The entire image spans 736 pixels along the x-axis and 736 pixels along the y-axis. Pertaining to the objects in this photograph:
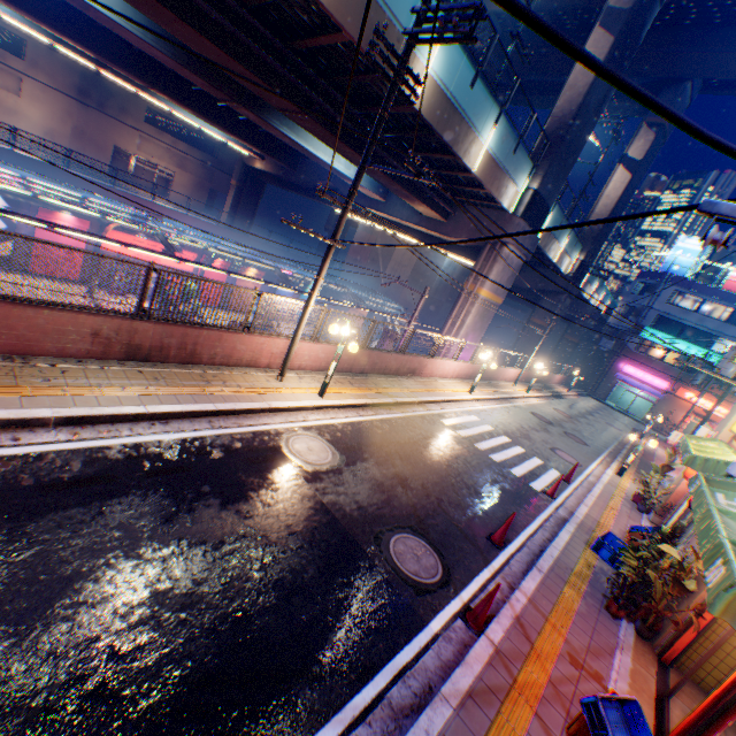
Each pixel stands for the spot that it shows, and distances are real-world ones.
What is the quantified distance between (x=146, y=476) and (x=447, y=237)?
69.0 feet

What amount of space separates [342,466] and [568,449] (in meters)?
14.5

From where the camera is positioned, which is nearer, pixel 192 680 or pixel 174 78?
pixel 192 680

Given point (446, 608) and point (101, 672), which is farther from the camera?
point (446, 608)

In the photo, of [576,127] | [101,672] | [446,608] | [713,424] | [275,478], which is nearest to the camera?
[101,672]

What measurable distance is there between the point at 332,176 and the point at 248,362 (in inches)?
950

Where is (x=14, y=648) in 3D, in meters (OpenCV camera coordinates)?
(-3.27, 2.59, 3.40)

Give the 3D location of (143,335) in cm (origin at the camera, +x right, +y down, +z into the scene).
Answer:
(-495, -72, 810)

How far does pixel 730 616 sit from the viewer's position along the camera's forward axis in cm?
288

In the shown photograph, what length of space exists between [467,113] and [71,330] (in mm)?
15365

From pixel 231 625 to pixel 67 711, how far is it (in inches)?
60.6

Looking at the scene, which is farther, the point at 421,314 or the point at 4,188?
the point at 421,314

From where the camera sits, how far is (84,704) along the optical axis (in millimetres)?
3260

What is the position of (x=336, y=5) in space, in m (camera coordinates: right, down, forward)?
(-0.82, -9.45, 9.59)

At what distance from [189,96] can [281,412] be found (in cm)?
2632

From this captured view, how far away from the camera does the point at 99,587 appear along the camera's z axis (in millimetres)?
4141

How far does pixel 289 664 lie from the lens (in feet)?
13.9

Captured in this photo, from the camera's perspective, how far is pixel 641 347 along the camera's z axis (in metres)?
43.2

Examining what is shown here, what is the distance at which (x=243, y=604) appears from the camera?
183 inches

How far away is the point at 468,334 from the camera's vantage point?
22.9 meters

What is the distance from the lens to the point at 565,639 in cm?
610

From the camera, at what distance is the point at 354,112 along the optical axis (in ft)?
48.2

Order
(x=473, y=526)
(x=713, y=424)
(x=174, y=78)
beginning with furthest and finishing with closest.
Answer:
(x=713, y=424) > (x=174, y=78) > (x=473, y=526)
